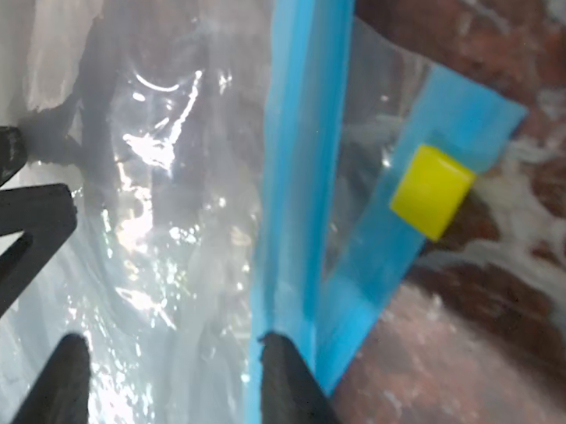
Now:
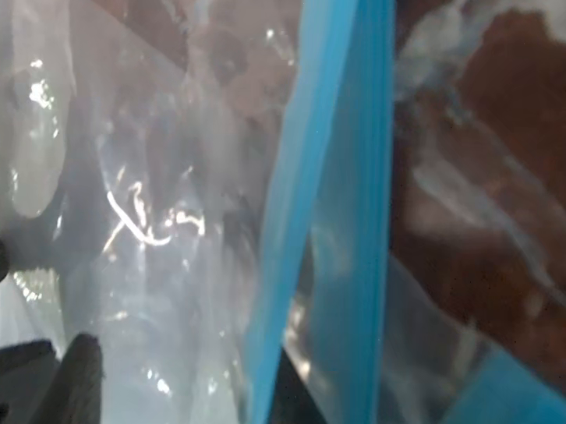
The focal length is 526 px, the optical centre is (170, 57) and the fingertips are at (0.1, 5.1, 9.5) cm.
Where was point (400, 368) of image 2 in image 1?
[364, 118]
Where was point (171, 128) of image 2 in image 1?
out of view
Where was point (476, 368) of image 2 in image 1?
[421, 89]
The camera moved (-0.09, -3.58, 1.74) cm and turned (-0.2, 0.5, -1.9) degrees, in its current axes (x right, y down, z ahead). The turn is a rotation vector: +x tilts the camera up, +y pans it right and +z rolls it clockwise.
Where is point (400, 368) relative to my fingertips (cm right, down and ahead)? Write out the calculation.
In image 1: (364, 118)
Lens distortion: small
With the camera's turn undone = (364, 118) rotated by (0.2, -0.5, 1.9) degrees = (357, 122)
Shift in y = 122 - 368 = -246 px
Pixels from centre = 122 - 57 = 65 px
Depth = (focal length × move down - pixels from centre × move ahead) / shift = (526 × (-3.58) - 65 × 1.74) / (-246) = (-1883.08 - 113.1) / (-246) = -1996.18 / (-246) = 8.1 cm
Right of the camera ≈ 3.5 cm
Down from the camera ≈ 4.5 cm
From the fingertips = (right, down, depth) - fingertips = (3.5, 4.5, 8.1) - (0.1, 5.1, 9.5) = (3.4, -0.6, -1.4) cm
Would closing now pinch that exact spot? maybe
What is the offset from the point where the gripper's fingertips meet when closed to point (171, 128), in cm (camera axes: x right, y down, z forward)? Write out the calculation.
In image 1: out of view, so can't triangulate
Depth by eye ≈ 11.8 cm
Right of the camera = (x - centre x) × depth / focal length = (171 - 170) × 11.8 / 526 = 0.0 cm
Down from the camera = (y - centre y) × depth / focal length = (128 - 57) × 11.8 / 526 = 1.6 cm
From the fingertips = (right, down, depth) - fingertips = (0.0, 1.6, 11.8) - (0.1, 5.1, 9.5) = (-0.1, -3.5, 2.3) cm
Would closing now pinch that exact spot? no
